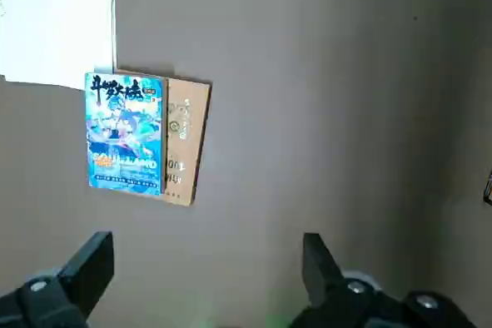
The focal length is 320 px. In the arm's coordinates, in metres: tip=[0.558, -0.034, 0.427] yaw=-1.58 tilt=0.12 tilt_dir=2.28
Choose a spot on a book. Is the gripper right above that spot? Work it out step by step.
Book: at (124, 105)
Where the gripper would land: (249, 111)
Gap right in the picture ≈ -0.211 m
Gap up in the picture ≈ 0.015 m
Picture right, in the arm's axes = (cos(yaw), sin(yaw)) = (cos(-1.58), sin(-1.58)) = (-0.009, -1.000)
Picture up, in the arm's axes = (-sin(yaw), cos(yaw)) = (1.000, -0.009)
Move = gap right * picture right + gap up * picture up = -0.211 * (-0.009, -1.000) + 0.015 * (1.000, -0.009) = (0.017, 0.211) m
Goal = tip + move = (0.558, -0.034) + (0.017, 0.211) = (0.575, 0.177) m
Distance to move = sqrt(0.017^2 + 0.211^2) = 0.212 m
Lined up (within 0.02 m)? 0.212 >= 0.02, so no
